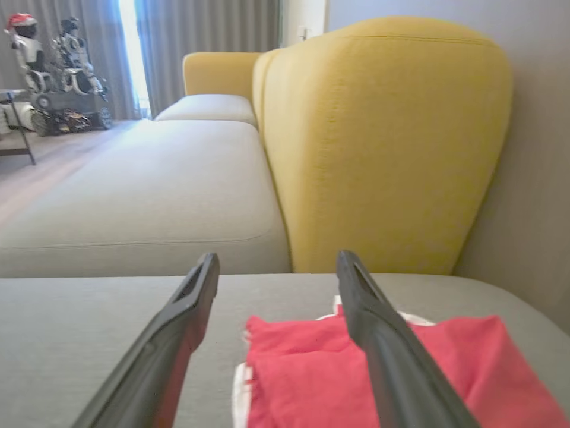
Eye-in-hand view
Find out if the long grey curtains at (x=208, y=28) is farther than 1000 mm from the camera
yep

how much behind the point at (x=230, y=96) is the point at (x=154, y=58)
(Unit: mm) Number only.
831

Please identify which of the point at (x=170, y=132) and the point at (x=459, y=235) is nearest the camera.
point at (x=459, y=235)

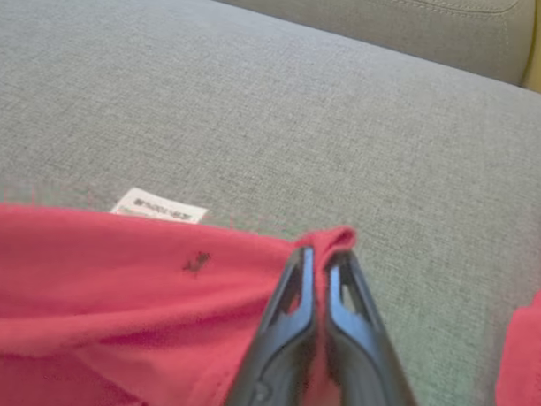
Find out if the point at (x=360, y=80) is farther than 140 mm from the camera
yep

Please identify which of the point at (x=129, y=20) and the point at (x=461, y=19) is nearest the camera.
point at (x=129, y=20)

